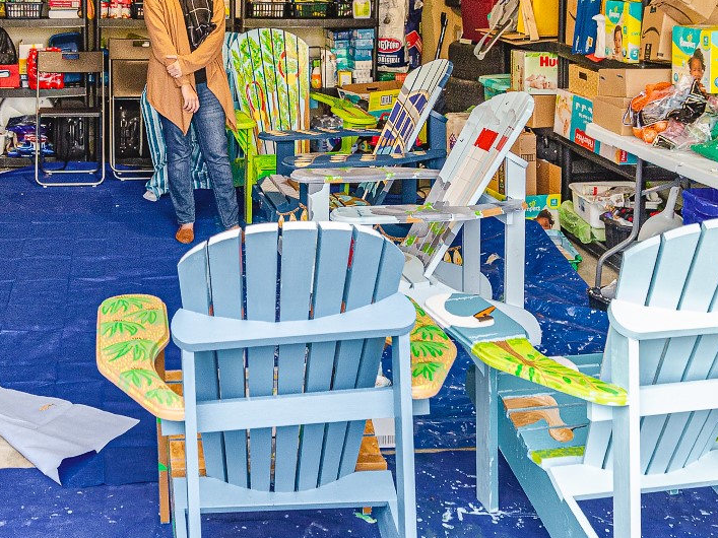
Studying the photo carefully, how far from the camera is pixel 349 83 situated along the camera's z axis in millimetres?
7885

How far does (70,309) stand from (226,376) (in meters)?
2.52

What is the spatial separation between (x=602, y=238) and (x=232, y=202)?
1.87m

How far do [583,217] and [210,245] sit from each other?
3541mm

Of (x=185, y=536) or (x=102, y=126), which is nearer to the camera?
(x=185, y=536)

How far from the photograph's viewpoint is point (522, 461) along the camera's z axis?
304 centimetres

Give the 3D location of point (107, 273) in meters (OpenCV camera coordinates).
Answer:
(-1.14, 0.02, 5.39)

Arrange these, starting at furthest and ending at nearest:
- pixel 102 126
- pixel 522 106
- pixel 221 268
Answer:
pixel 102 126 → pixel 522 106 → pixel 221 268

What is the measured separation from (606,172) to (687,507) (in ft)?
10.2

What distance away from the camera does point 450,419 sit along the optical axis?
12.4ft

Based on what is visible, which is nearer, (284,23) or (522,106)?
(522,106)

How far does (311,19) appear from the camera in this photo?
7.75 m

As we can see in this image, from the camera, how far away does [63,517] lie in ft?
10.2

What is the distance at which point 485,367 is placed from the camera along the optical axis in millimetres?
3062

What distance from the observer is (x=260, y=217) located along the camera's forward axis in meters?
6.42

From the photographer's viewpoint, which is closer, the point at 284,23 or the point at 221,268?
the point at 221,268

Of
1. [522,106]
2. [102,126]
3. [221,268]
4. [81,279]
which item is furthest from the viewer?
[102,126]

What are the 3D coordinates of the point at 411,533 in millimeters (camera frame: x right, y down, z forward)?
(114, 571, 2601)

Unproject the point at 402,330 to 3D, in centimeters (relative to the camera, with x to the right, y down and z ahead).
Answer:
(9, 13, 248)

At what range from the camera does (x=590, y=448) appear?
2795mm

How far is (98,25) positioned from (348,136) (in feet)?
7.72

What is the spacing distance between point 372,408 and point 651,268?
655mm

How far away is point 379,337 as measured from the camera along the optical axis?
8.31ft
